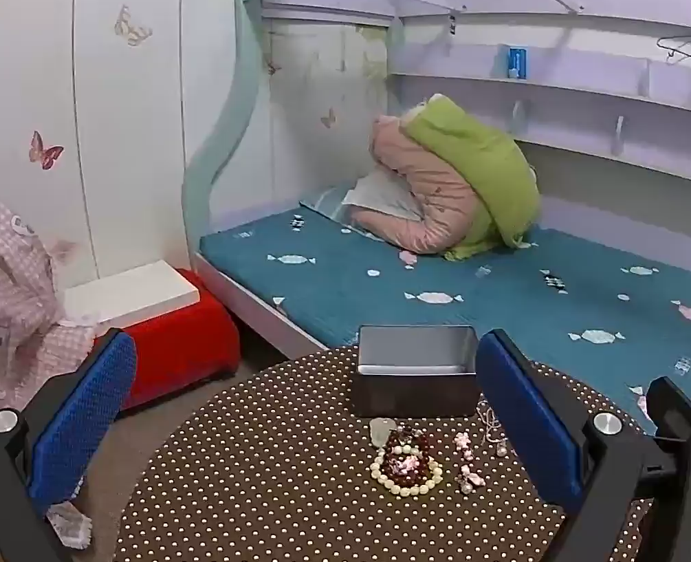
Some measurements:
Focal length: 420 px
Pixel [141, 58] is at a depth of 117 cm.
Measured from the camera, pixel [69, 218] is 121 cm away.
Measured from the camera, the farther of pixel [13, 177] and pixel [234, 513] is pixel [13, 177].
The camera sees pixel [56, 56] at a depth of 96 cm.
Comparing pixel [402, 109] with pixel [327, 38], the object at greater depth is pixel [402, 109].
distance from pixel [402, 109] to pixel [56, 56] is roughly 163 cm
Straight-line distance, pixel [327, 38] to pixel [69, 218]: 132 cm.
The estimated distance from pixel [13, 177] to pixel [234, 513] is 128 cm.
